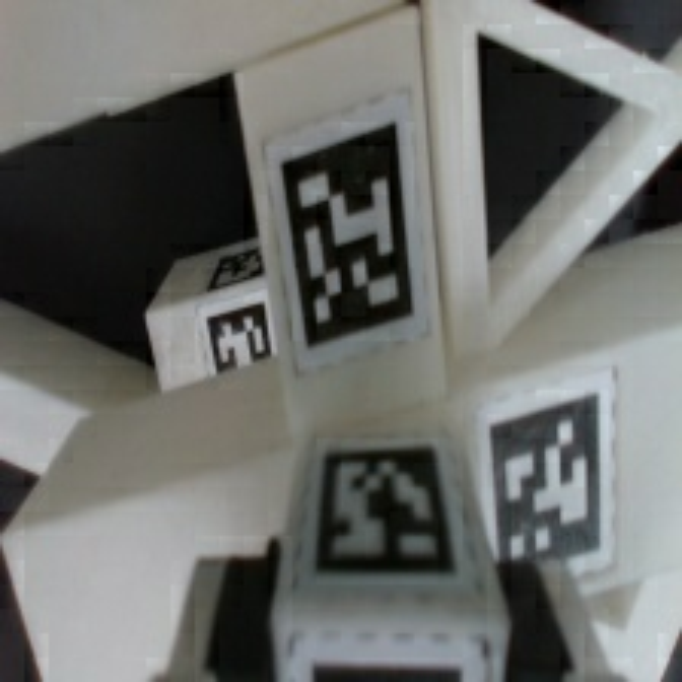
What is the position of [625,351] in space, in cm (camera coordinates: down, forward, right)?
(0.2, 9.3, 5.4)

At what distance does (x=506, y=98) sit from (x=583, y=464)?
9.6 centimetres

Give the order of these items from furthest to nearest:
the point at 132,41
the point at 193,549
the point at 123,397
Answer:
the point at 123,397 > the point at 193,549 > the point at 132,41

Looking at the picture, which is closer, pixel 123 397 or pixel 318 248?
pixel 318 248

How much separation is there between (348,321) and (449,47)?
34 mm

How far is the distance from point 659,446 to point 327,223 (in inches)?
2.81

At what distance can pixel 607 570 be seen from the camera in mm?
103

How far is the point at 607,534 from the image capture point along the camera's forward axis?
10.1cm

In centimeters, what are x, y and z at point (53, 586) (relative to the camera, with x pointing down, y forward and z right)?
(3.0, 10.1, -6.1)

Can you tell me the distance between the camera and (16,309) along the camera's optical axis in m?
0.192

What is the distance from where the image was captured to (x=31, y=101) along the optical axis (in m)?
0.083

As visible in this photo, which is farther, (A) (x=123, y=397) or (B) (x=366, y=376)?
(A) (x=123, y=397)

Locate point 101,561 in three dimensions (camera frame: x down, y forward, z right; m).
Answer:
(0.027, 0.103, -0.052)

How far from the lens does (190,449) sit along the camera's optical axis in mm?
105

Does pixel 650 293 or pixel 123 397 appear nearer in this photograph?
pixel 650 293

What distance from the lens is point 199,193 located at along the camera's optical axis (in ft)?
0.602

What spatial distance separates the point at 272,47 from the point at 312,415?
1.53 inches

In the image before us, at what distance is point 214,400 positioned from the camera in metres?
0.114

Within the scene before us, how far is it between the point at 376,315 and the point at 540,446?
0.037 metres

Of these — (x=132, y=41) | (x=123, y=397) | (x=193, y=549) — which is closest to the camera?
(x=132, y=41)

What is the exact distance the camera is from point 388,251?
8.9 cm

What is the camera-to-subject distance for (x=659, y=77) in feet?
0.300

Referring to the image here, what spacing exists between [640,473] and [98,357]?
0.181 metres
